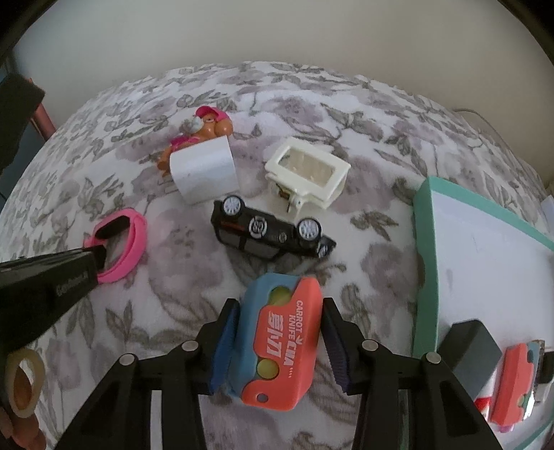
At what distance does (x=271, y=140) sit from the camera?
0.19 m

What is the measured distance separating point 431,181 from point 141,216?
0.22m

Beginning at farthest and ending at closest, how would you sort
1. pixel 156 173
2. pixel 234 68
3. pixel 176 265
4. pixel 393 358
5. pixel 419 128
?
pixel 234 68, pixel 419 128, pixel 156 173, pixel 176 265, pixel 393 358

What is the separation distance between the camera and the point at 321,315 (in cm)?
10.1

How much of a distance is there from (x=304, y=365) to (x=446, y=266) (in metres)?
0.12

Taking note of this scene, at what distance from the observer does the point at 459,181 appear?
0.17 metres

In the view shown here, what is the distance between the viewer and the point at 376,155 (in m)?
0.18

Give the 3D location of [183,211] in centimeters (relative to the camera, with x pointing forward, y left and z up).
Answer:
(16.0, 7.2, 1.1)

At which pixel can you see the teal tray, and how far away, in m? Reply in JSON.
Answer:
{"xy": [428, 265], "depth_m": 0.109}

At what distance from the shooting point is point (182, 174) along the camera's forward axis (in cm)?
13.1

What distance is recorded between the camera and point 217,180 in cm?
14.7

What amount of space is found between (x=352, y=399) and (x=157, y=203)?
201 millimetres

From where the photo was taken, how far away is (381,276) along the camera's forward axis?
0.421 ft

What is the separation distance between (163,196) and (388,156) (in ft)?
0.68

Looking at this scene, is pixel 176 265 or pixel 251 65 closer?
pixel 176 265

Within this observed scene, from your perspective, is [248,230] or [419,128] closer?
[248,230]

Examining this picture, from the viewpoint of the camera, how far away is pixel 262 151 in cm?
18.5

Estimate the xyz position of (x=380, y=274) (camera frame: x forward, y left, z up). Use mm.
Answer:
(129, -67, -31)
